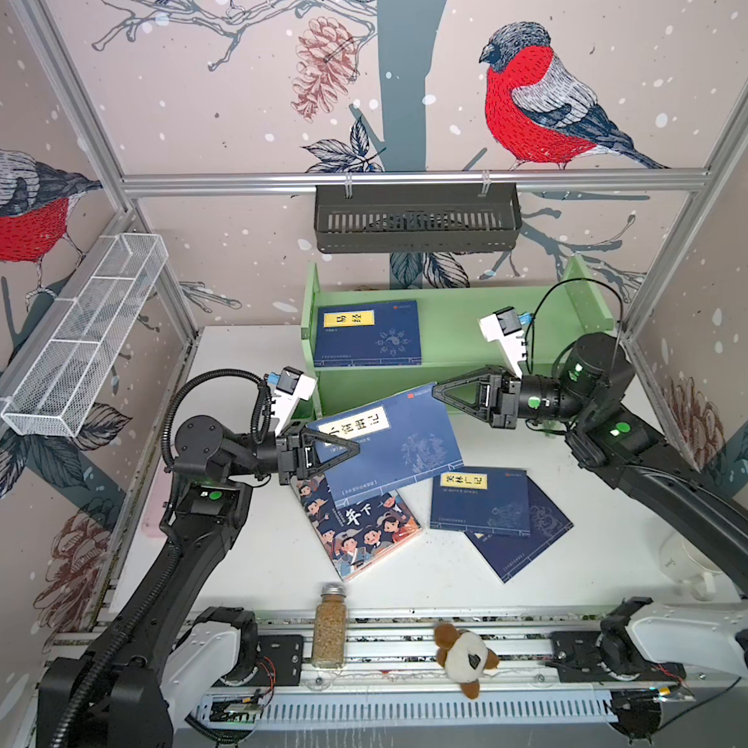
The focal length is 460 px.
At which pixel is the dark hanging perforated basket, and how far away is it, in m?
(373, 217), 1.077 m
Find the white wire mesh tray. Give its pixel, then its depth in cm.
(83, 355), 76.3 cm
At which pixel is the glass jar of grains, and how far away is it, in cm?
(331, 621), 74.0 cm
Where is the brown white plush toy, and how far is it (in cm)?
(458, 651), 73.2 cm
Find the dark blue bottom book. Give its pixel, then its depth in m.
(507, 554), 0.845 m
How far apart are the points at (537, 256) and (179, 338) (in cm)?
95.0
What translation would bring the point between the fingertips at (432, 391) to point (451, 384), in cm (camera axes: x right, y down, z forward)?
2.3, -1.0, -1.1
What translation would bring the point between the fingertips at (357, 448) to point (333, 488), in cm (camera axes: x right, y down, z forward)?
-3.3, 5.4, -0.4
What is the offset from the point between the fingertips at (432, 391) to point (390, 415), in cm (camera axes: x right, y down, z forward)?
-5.6, 3.3, 0.8
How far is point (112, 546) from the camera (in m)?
0.914
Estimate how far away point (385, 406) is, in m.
0.614
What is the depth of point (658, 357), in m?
1.138
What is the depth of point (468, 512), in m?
0.891
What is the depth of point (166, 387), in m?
1.175
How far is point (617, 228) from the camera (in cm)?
105.7
